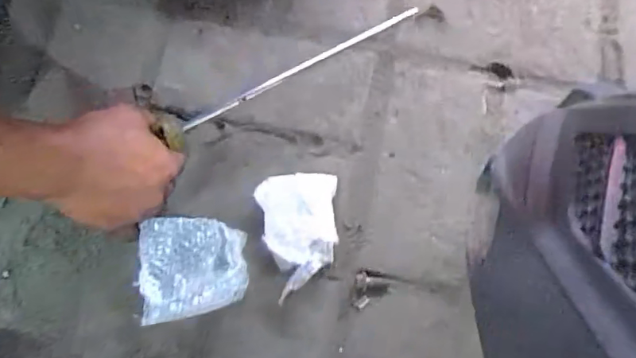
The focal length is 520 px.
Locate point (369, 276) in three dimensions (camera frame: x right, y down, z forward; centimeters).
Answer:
(4.3, 8.2, 43.7)

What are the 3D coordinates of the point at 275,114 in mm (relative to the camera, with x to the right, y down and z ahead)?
(-39, -58, 474)

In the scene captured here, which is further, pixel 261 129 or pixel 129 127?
pixel 261 129

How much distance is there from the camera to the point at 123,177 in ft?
1.26

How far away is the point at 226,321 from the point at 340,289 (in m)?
0.10

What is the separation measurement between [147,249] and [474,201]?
0.924ft

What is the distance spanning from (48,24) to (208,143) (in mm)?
205

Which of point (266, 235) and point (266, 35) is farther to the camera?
point (266, 35)

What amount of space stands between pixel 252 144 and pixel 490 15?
0.26 m

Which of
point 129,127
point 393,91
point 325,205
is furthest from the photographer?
point 393,91

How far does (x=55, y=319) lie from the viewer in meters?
0.41

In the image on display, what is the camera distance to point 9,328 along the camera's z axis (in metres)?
0.39

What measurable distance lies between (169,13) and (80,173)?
206 mm

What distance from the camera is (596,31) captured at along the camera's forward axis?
19.83 inches

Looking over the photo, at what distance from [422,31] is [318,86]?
11.5 cm

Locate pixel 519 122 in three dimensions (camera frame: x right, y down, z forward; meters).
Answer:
(0.188, -0.053, 0.486)

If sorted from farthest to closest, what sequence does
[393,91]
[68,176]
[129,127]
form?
1. [393,91]
2. [129,127]
3. [68,176]

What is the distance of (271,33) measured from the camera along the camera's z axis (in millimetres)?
487

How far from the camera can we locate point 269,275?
432 mm

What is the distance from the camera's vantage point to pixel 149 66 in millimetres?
485

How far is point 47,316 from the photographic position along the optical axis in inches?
16.10

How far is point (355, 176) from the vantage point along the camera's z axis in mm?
461
